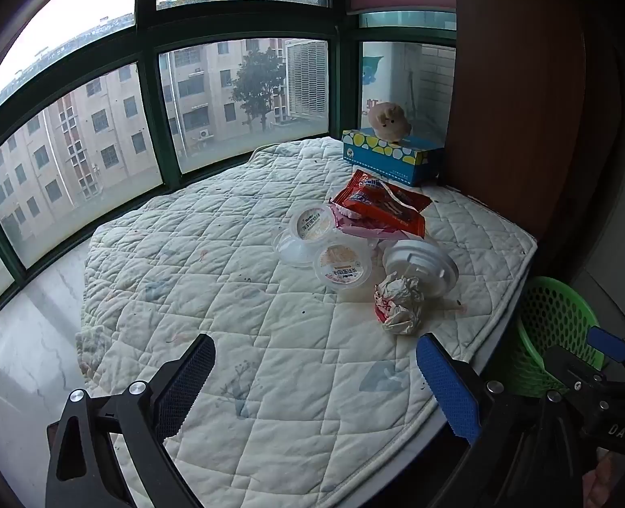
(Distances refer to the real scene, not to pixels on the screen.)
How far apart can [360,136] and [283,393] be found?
570 millimetres

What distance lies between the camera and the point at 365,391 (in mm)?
210

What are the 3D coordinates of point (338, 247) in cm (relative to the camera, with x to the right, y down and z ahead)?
(3.3, -0.8, 31.6)

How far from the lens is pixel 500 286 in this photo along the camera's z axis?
0.963ft

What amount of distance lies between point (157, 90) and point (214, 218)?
39.3 cm

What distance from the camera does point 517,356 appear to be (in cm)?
30.2

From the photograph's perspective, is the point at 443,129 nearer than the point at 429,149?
No

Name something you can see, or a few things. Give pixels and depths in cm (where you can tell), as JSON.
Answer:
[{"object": "pink wrapper", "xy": [364, 226]}, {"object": "red snack wrapper", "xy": [382, 203], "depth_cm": 29.8}, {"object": "blue tissue box", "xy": [390, 161], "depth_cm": 52.9}, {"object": "crumpled paper ball", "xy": [398, 304], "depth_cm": 24.6}, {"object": "green perforated waste basket", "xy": [556, 334]}, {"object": "brown wooden panel", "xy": [515, 112]}]

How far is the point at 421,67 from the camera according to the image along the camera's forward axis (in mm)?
928

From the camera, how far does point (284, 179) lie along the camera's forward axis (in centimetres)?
57.7

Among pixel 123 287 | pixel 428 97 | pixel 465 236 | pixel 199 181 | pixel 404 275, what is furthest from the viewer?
pixel 428 97

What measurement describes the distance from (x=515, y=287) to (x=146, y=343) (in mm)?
536

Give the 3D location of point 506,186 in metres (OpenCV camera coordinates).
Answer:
(0.425, -0.155, 0.409)

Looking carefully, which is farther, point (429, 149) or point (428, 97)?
point (428, 97)

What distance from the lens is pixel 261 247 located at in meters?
0.386

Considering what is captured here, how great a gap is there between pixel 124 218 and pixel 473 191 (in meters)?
0.863

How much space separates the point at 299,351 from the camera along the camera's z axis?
25.1 cm

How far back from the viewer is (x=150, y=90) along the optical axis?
41.5 centimetres
